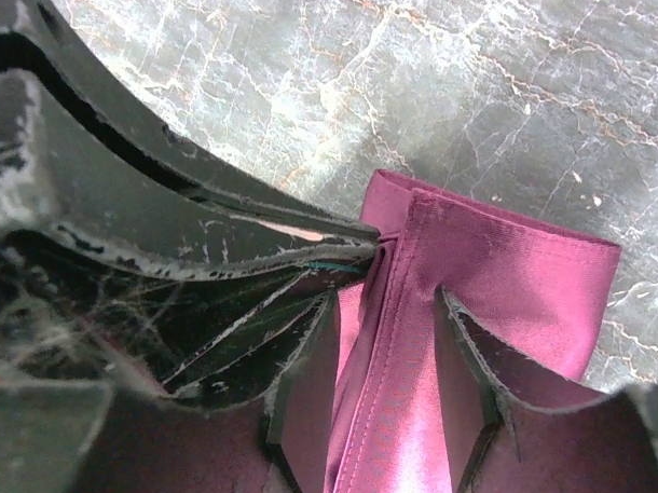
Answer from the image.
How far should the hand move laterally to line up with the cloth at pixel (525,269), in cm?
right: 4.4 centimetres
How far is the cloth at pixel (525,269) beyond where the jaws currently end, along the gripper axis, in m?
roughly 0.006 metres
